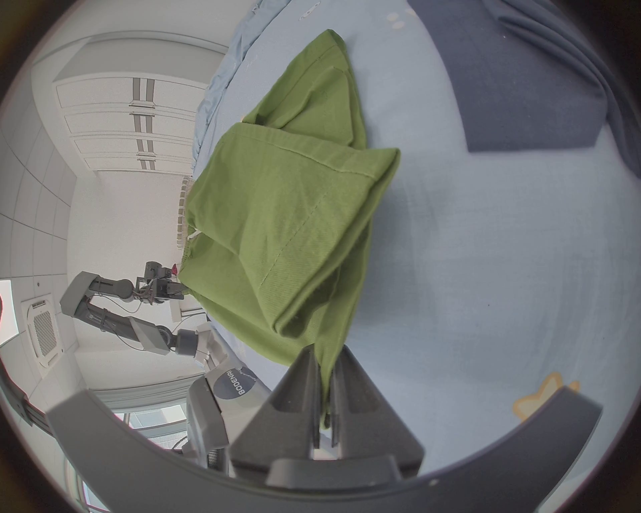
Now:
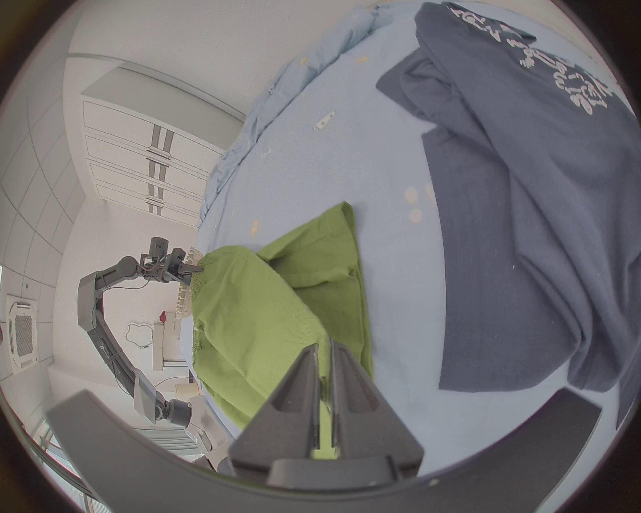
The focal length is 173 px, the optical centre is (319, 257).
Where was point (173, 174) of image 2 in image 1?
[160, 122]
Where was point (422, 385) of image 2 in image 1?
[445, 156]
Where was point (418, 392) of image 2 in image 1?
[442, 168]
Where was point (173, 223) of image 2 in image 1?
[169, 175]
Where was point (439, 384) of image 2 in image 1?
[467, 145]
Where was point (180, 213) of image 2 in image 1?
[174, 163]
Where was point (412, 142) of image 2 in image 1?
out of view
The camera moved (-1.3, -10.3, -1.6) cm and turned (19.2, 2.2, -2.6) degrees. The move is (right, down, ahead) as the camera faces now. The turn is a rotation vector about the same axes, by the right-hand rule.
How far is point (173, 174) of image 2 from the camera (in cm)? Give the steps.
In image 1: (160, 122)
Lens distortion: too large to triangulate
Estimated depth: about 123.9 cm
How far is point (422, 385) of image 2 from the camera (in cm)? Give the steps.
In image 1: (445, 156)
Lens distortion: too large to triangulate
Estimated depth: about 8.6 cm
